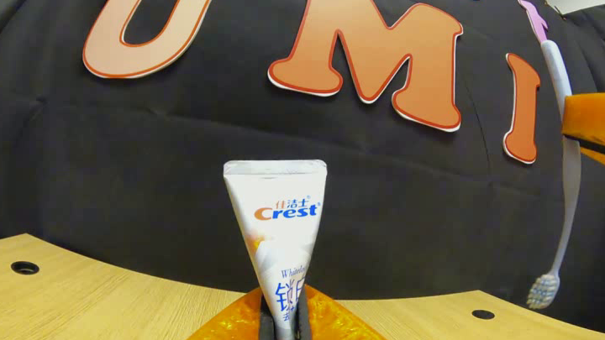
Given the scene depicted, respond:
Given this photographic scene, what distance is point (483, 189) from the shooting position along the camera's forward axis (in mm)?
513

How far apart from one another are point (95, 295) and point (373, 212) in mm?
533

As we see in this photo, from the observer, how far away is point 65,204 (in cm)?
38.3

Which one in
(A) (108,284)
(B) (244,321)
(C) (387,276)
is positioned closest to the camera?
(B) (244,321)

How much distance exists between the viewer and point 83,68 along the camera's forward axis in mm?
366

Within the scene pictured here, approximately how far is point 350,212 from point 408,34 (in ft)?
1.396

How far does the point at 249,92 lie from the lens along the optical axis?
42.6 centimetres

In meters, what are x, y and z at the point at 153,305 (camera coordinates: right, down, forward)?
(-0.247, 0.258, 0.340)

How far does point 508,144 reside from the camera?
0.511m

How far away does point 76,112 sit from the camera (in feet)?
1.221

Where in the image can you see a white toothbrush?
(572,173)

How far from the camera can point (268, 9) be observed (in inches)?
16.30

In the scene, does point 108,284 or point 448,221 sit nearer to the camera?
point 108,284

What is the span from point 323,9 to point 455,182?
479 mm

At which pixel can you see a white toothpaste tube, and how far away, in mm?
(278,225), 92 mm

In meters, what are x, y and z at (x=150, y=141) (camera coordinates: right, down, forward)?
(-0.262, -0.059, 0.406)

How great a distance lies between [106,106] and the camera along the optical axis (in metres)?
0.383

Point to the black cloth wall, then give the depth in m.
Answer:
[125, 158], 0.400 m

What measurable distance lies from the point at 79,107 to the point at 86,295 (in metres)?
0.402

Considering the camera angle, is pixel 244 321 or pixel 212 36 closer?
pixel 244 321

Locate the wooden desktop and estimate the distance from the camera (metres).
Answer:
(83,316), 0.232 metres
